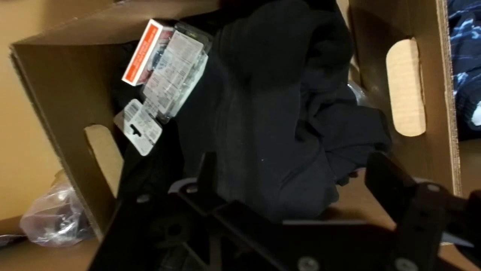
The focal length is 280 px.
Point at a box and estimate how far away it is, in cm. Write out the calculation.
Position in the image: (158, 34)
Edge pixels: (132, 85), (162, 24)
Size in the image = √((162 − 132)² + (85 − 24)²) = 68 px
Actual size ≈ 9.0 cm
Distance = focal length × actual size / size in the image = 280 × 9.0 / 68 = 37.1 cm
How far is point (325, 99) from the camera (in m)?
0.31
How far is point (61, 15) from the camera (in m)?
0.52
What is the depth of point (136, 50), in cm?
36.4
